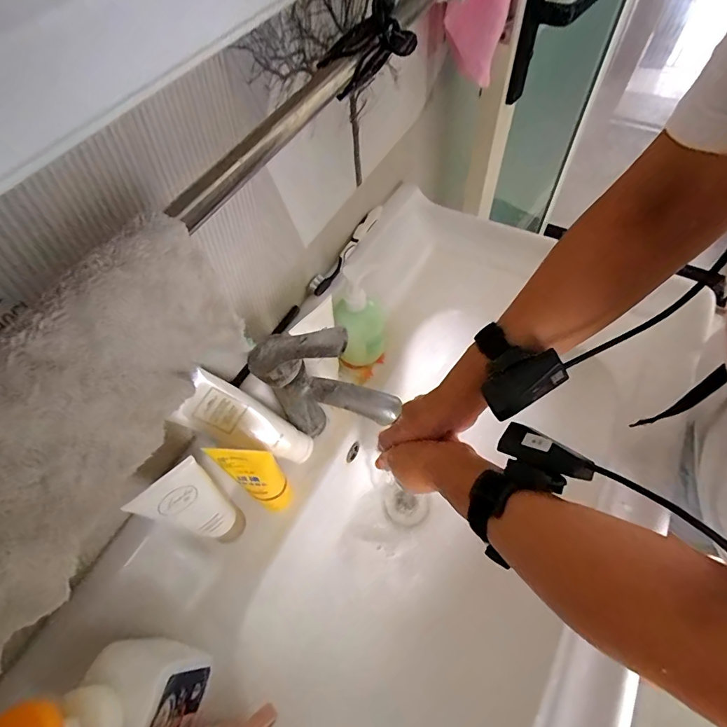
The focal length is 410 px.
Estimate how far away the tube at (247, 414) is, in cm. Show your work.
Opposite edges: (190, 397), (306, 461)
True span across the view: about 14.1 cm
Span in the image = sqrt((306 - 190)^2 + (461 - 397)^2) = 132 px
Depth = focal length * true span / span in the image = 410 * 14.1 / 132 = 43.8 cm
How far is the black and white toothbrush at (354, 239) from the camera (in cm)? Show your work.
Opposite edges: (382, 208), (311, 294)
True span across the view: about 15.8 cm
Span in the image = sqrt((382 - 311)^2 + (294 - 208)^2) = 112 px
Depth = focal length * true span / span in the image = 410 * 15.8 / 112 = 57.8 cm
